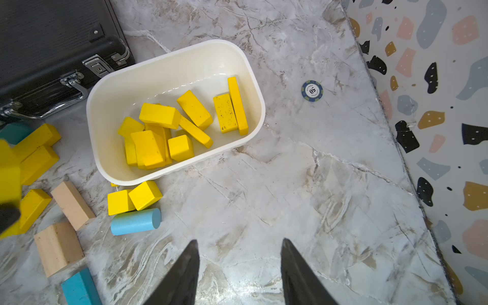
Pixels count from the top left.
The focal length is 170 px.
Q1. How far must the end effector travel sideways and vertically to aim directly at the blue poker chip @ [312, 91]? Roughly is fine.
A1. Roughly 13cm right and 4cm up.

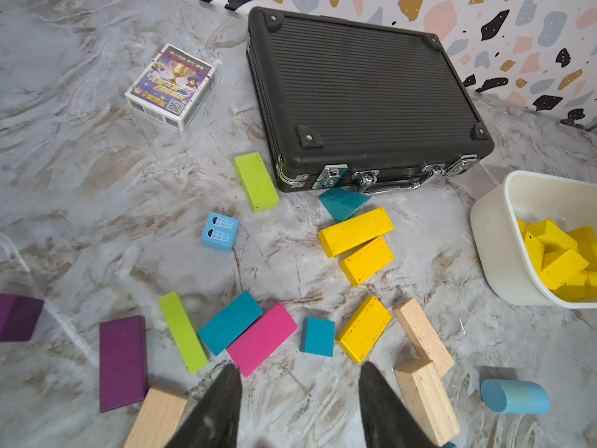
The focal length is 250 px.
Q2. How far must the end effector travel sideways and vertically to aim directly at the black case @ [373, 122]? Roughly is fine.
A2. Roughly 8cm right and 6cm up.

